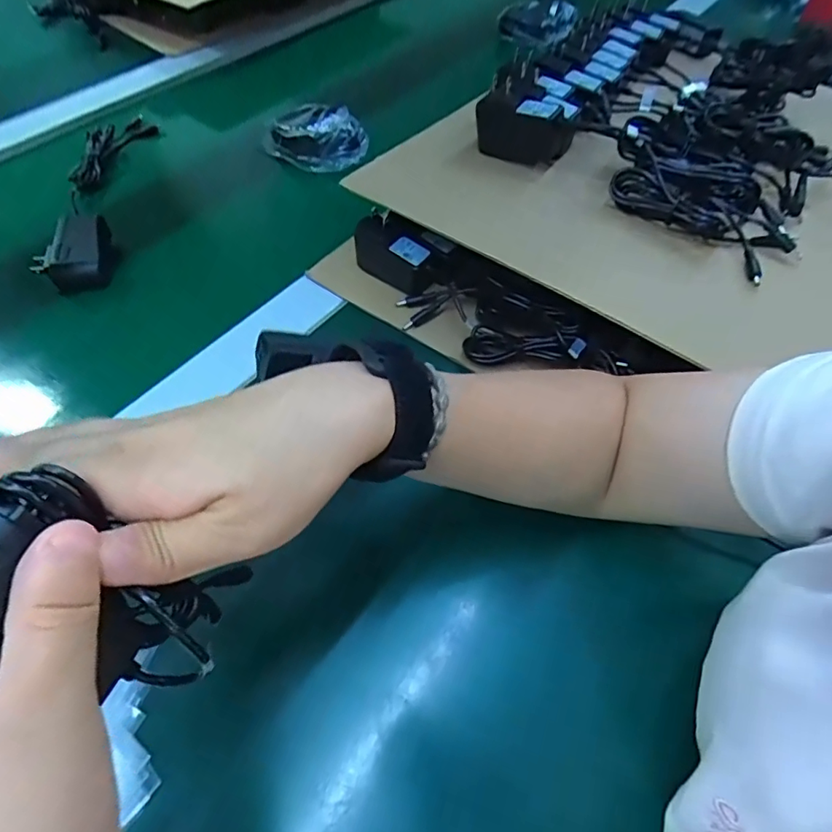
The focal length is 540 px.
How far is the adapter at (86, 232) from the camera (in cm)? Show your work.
Edges: (138, 116), (61, 294)
Real size ≈ 20.1 cm
Size in the image = sqrt((138 - 61)^2 + (294 - 116)^2) = 194 px
Distance from the camera = focal length * real size / size in the image = 540 * 20.1 / 194 = 55.9 cm
